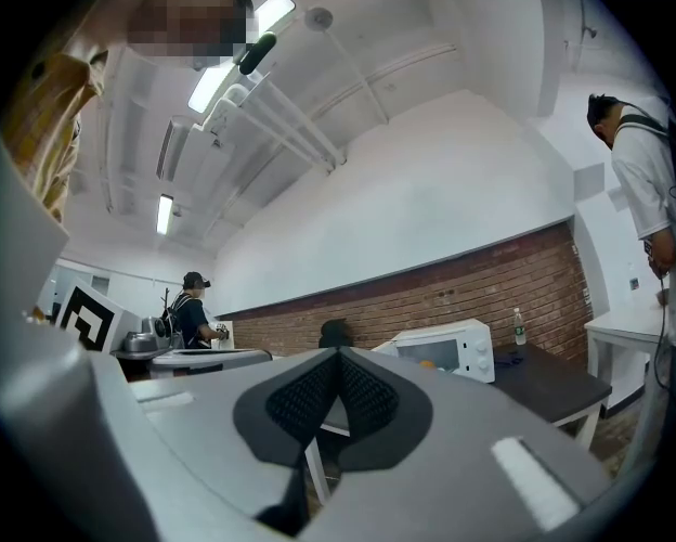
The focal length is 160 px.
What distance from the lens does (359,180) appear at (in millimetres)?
1494

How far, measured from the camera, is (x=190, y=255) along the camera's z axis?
3.247 meters

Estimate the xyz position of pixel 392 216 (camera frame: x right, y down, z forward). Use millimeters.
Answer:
(440, -441, 1235)

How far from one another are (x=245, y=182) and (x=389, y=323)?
2681 millimetres

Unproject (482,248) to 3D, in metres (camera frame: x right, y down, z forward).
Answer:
(1.021, -0.155, 0.918)

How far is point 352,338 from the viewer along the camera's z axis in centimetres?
139.2

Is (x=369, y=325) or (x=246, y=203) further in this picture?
(x=246, y=203)

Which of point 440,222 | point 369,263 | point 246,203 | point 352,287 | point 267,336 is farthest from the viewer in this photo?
point 246,203

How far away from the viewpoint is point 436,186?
105.1 centimetres

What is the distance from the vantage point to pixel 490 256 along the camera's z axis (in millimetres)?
881

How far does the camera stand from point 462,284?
0.976 metres

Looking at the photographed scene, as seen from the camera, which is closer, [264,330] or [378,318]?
[378,318]

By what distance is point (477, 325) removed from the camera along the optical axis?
554 millimetres

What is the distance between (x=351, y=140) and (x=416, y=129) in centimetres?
79.9

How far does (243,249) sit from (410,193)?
2.853m

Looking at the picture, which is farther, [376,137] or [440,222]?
[376,137]

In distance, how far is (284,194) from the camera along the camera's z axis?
226.5 centimetres

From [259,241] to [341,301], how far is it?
175.3cm

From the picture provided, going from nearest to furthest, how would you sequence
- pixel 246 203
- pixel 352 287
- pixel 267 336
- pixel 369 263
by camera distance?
pixel 369 263
pixel 352 287
pixel 267 336
pixel 246 203

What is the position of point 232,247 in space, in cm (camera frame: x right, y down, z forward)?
(-229.3, -50.0, 317.7)

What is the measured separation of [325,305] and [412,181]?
1.391 metres

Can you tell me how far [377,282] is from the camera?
1356 millimetres

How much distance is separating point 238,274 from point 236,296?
1.294 feet
